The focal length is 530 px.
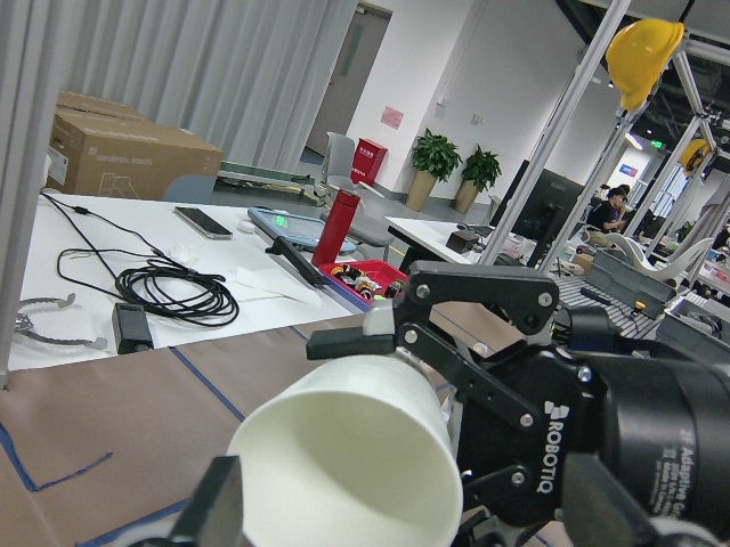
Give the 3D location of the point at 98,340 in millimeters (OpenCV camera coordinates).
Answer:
(-400, 96, 786)

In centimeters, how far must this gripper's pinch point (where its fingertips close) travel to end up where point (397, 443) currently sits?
1.9

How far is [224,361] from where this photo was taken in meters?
0.753

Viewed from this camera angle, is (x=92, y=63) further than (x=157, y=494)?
Yes

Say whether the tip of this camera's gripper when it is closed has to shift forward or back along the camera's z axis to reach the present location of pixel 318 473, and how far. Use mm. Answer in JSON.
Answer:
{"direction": "forward", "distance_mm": 25}

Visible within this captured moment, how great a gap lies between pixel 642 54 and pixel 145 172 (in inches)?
96.98

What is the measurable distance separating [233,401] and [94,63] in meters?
3.311

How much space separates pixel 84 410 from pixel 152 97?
3564 millimetres

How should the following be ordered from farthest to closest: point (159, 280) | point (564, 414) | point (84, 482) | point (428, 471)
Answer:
1. point (159, 280)
2. point (84, 482)
3. point (564, 414)
4. point (428, 471)

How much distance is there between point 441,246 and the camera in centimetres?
224.4

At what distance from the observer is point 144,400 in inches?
24.49

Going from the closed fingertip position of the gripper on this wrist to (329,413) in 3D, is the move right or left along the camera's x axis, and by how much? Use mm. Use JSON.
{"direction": "left", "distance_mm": 26}

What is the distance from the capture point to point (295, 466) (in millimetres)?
183

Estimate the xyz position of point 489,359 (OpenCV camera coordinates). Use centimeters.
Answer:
(5.3, 3.7, 23.2)

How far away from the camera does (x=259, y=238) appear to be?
4.826ft

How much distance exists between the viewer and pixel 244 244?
1.384 meters

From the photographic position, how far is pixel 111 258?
3.439ft

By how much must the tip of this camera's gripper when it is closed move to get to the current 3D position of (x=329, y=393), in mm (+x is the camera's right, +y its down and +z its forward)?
(-25, -19, 12)

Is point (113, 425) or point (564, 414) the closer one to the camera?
point (564, 414)

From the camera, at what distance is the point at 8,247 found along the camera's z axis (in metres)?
0.478

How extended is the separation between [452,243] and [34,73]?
193.9 centimetres

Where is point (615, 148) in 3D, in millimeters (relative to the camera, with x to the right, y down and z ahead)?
(830, -427, 1774)

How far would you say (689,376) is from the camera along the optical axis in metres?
0.212

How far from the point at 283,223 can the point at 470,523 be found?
1.382 m

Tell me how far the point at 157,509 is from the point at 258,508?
392mm

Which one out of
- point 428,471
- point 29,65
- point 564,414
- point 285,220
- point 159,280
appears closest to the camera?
point 428,471

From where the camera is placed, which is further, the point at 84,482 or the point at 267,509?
the point at 84,482
